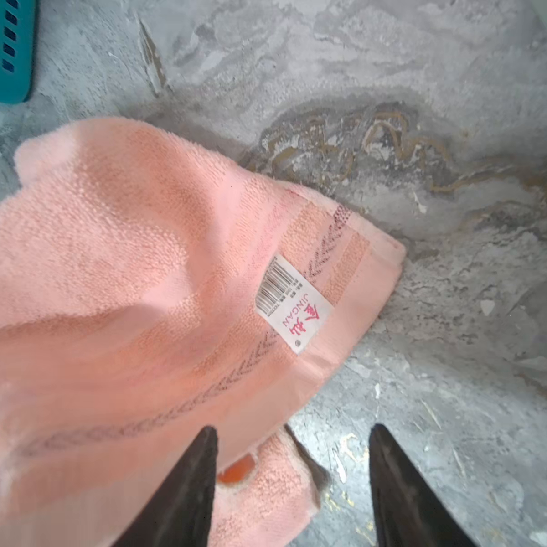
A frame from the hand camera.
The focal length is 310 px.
To reach the white tag located at (293, 306), which vertical direction in the picture must the pink towel located at (168, 217) travel?
down

Is the claw hovering to the right of the pink towel located at (168, 217)?
Yes

With the white tag located at (293, 306) as reference, answer right or left: where is the pink towel located at (168, 217) in the image?
left

